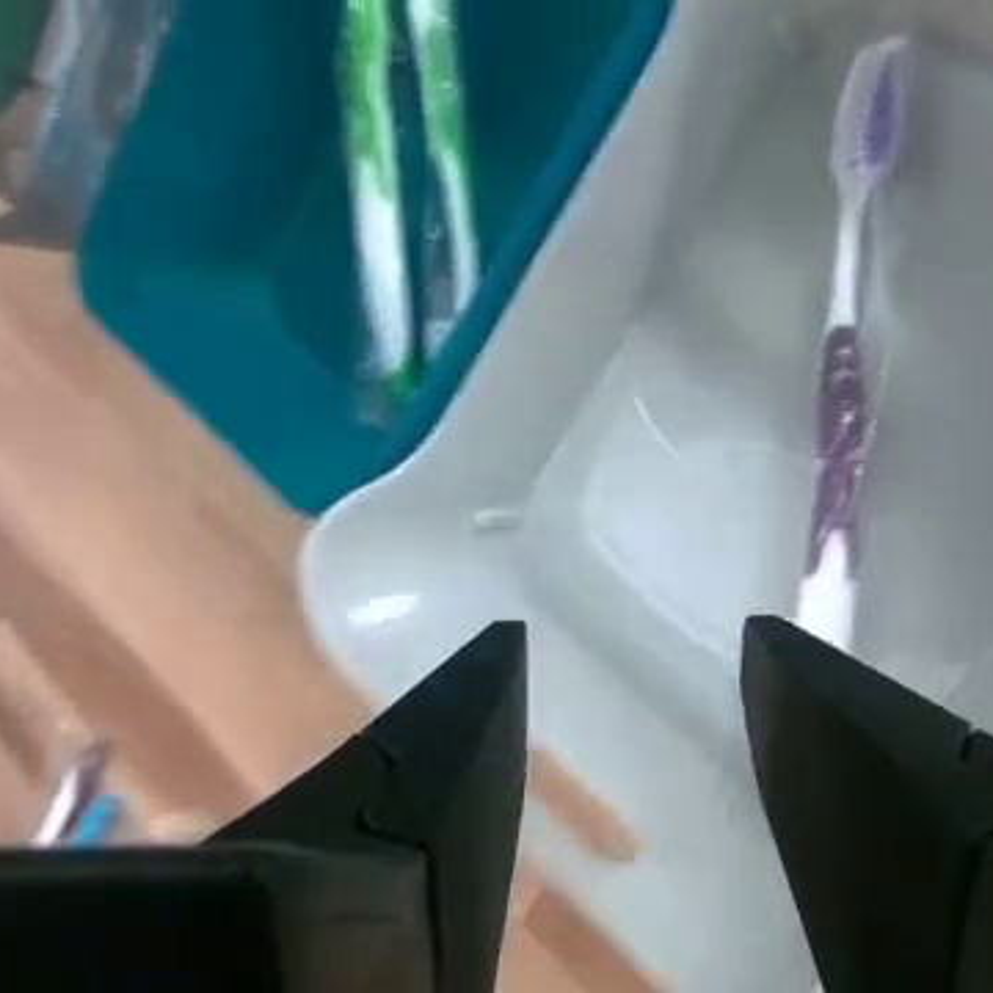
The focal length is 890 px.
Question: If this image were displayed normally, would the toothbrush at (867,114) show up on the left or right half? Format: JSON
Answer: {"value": "right"}

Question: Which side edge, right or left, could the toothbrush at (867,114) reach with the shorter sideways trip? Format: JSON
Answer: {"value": "right"}

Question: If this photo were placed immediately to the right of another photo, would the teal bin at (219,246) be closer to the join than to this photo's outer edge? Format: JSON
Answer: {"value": "yes"}

